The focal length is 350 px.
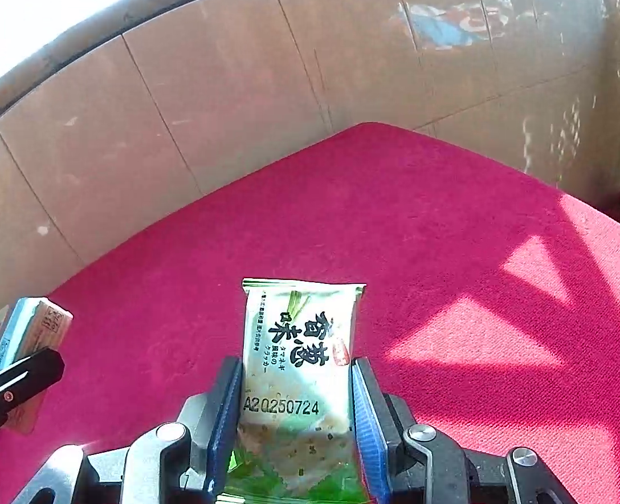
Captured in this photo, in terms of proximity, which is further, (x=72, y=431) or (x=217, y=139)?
(x=217, y=139)

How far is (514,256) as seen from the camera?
0.204 metres

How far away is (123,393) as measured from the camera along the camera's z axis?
0.220m

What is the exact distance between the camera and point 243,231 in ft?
1.110

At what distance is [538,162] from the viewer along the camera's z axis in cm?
72.6

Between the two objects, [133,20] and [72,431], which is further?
[133,20]

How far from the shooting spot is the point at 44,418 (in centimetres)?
21.9

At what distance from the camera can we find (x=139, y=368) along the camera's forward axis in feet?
0.773

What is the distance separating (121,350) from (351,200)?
0.242 metres

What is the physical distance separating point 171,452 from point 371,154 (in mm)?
364

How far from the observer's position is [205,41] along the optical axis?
0.366 meters

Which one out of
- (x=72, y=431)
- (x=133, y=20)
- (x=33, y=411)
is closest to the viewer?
(x=33, y=411)

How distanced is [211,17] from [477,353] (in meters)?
0.444

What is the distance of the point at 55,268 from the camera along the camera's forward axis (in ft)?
1.311

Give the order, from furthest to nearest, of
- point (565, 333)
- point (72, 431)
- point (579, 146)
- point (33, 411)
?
point (579, 146) > point (72, 431) > point (565, 333) > point (33, 411)

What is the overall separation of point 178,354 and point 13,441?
21.2 centimetres

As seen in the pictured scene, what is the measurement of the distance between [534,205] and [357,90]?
328 mm

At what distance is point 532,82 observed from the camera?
1.981ft

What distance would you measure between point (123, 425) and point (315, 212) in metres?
0.239

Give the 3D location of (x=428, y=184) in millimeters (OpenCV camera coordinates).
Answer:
(106, -61, 298)

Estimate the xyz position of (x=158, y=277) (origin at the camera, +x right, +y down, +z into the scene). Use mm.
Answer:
(-151, 23, 327)

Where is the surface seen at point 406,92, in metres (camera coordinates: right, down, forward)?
(0.154, -0.255, 0.505)

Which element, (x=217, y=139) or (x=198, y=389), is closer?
(x=198, y=389)
